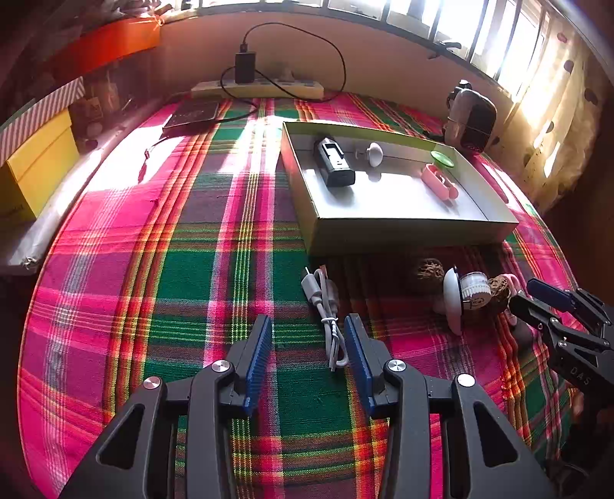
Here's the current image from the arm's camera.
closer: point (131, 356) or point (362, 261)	Point (131, 356).
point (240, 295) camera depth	5 inches.
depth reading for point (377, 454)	4 inches.
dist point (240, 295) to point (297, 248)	2 inches.
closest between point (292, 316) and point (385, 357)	Point (385, 357).
